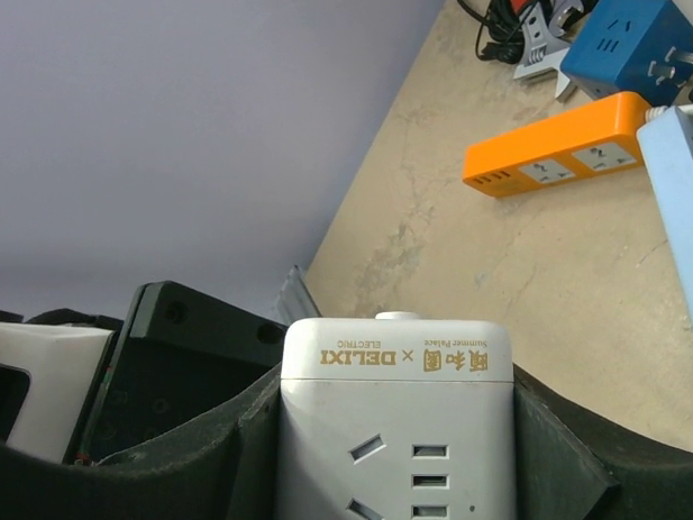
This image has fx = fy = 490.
* **distance camera to the point at (648,62) (centimetres):** 29.6
* **distance camera to the point at (224,128) (centimetres):** 66.4
* **farther one between the point at (224,188) and the point at (632,79):** point at (224,188)
* **the point at (326,487) to the point at (648,62) dist (centimetres):** 33.2
